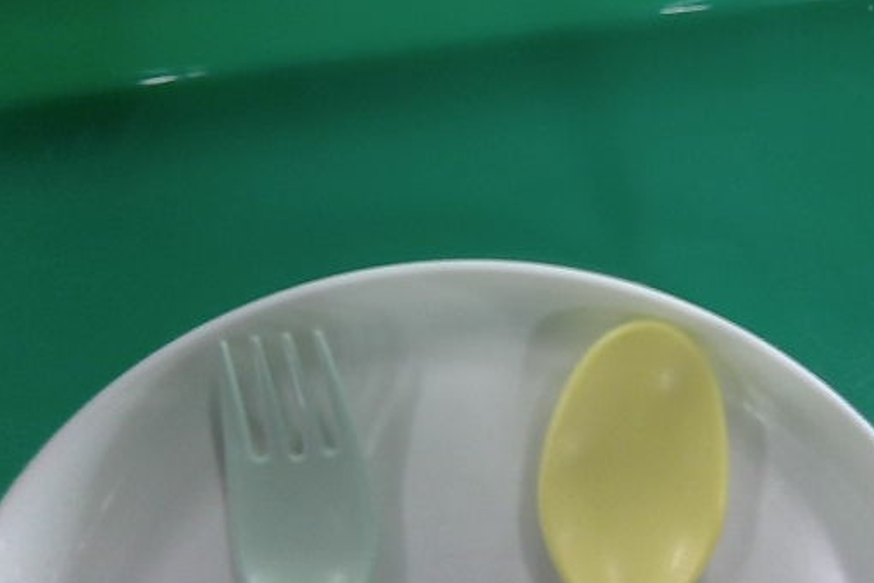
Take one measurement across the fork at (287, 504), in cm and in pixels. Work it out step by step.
Actual size: about 2.5 cm
Edges: (227, 512), (370, 495)
Size in pixels = sqrt((370 - 227)^2 + (512 - 495)^2) = 144 px
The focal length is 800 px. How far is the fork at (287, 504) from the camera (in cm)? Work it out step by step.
Distance = focal length * actual size / size in pixels = 800 * 2.5 / 144 = 13.9 cm
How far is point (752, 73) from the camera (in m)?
0.155
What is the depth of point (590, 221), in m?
0.155
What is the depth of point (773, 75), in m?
0.155
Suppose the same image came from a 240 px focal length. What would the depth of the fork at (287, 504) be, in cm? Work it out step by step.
Distance = focal length * actual size / size in pixels = 240 * 2.5 / 144 = 4.2 cm
